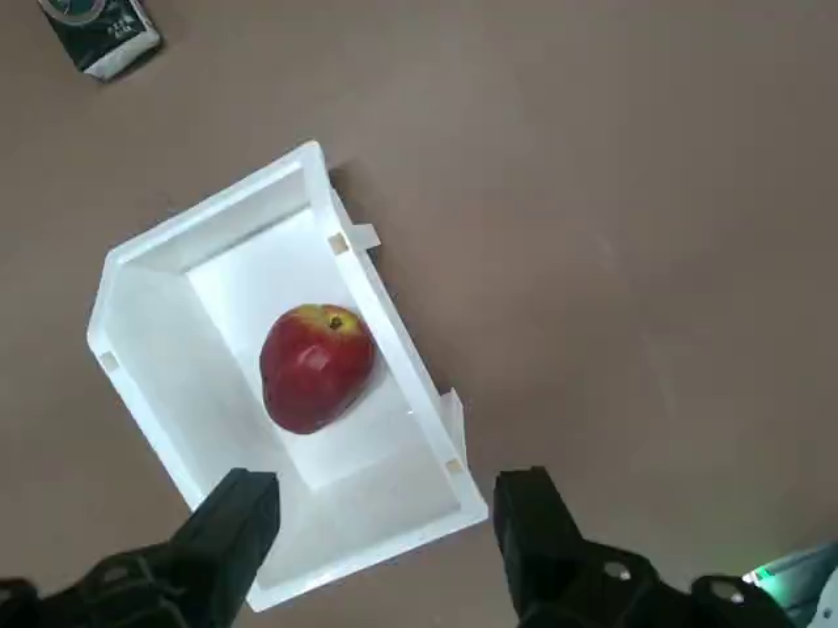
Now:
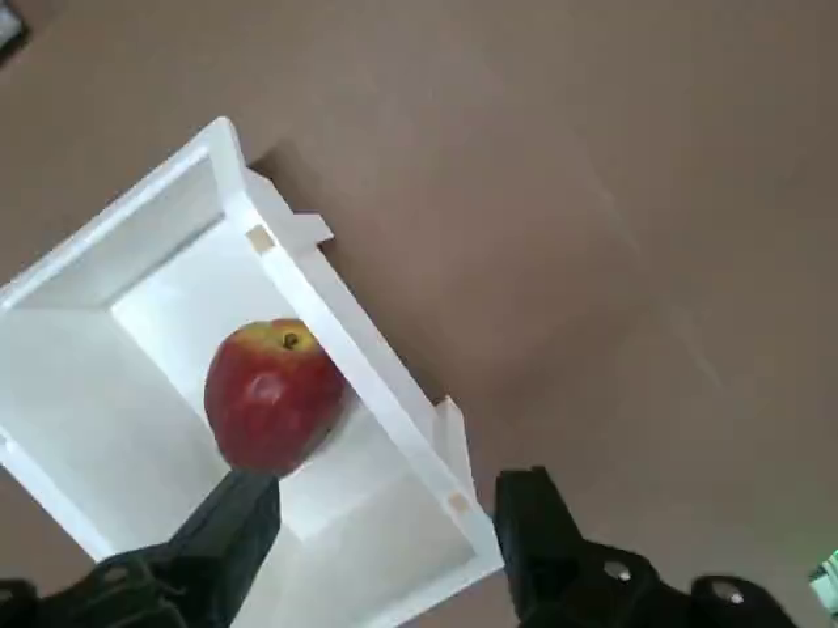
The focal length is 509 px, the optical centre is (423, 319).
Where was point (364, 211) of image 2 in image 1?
[409, 227]
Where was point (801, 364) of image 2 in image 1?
[751, 408]
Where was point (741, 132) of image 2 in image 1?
[727, 210]
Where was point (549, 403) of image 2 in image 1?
[536, 408]
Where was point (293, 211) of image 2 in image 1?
[353, 221]
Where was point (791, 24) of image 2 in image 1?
[778, 130]
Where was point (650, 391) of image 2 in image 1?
[622, 411]
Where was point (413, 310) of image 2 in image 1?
[436, 314]
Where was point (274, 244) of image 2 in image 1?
[347, 248]
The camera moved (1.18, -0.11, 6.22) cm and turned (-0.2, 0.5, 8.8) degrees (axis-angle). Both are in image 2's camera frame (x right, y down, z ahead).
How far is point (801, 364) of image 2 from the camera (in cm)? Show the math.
Same point in image 1: (751, 408)
Lens distortion: small
Without the rotation = (751, 408) rotated by (0.2, -0.5, -8.8) degrees = (754, 355)
Shift in x = 754 − 801 = -47 px
Pixels from centre = 754 − 423 = 331 px
Depth = (focal length × move right − pixels from centre × move ahead) / shift = (509 × 1.18 − 331 × 6.22) / (-47) = (600.62 − 2058.82) / (-47) = -1458.2 / (-47) = 31.0 cm
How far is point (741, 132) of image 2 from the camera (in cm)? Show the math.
Same point in image 1: (727, 210)
Lens distortion: small
Without the rotation = (727, 210) rotated by (0.2, -0.5, -8.8) degrees = (701, 164)
Shift in x = 701 − 741 = -40 px
Pixels from centre = 701 − 423 = 278 px
Depth = (focal length × move right − pixels from centre × move ahead) / shift = (509 × 1.18 − 278 × 6.22) / (-40) = (600.62 − 1729.16) / (-40) = -1128.54 / (-40) = 28.2 cm
